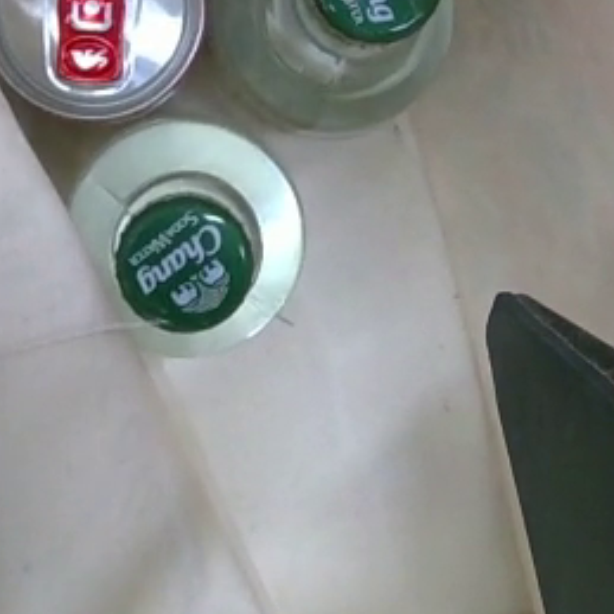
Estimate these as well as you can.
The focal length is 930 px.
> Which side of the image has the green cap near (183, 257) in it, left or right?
Left.
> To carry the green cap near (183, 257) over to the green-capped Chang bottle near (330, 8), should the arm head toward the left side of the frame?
No.
